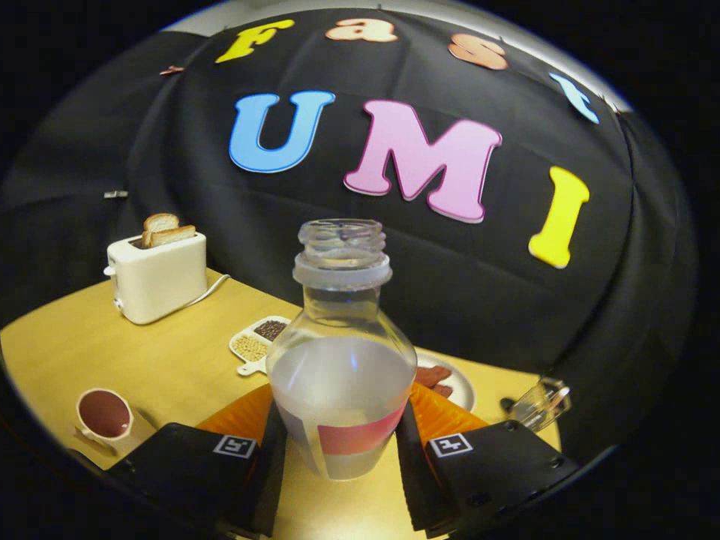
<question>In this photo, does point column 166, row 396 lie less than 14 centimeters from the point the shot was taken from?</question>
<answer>no</answer>
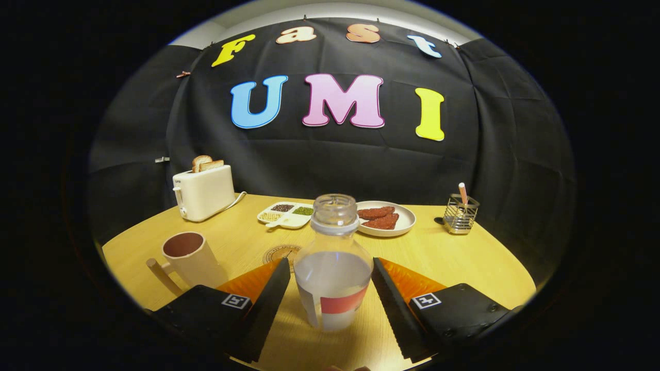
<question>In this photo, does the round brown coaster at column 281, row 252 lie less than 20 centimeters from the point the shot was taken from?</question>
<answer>no</answer>
